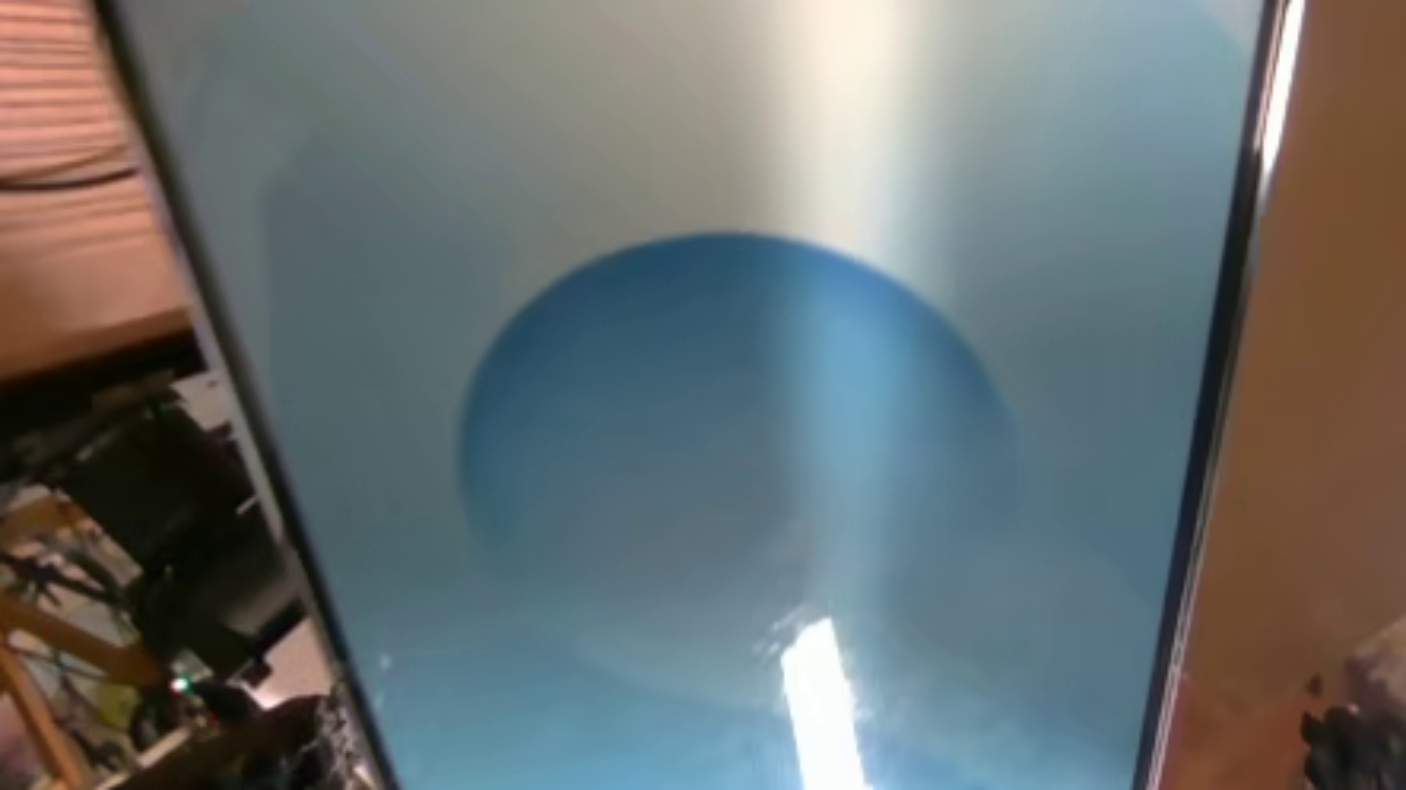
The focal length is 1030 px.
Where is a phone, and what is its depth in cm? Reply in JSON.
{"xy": [709, 131], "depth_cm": 6.5}
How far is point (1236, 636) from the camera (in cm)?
97.2
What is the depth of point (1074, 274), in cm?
7.0
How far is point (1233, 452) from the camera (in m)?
0.921
